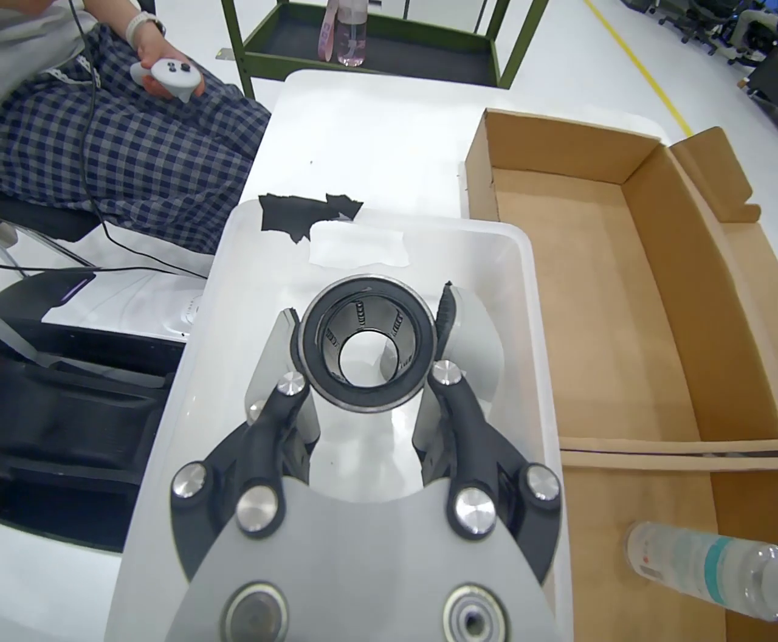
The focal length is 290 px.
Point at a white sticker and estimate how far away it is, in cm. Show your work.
Location: (355, 244)
Endpoints: (310, 242), (406, 251)
Size in the image = √((406 - 310)² + (251 - 242)²) = 96 px
Real size ≈ 7.1 cm
Distance from the camera = focal length · real size / size in the image = 290 · 7.1 / 96 = 21.4 cm
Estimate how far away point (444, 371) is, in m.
0.091
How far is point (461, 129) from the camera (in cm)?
38.1
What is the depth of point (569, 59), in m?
1.765
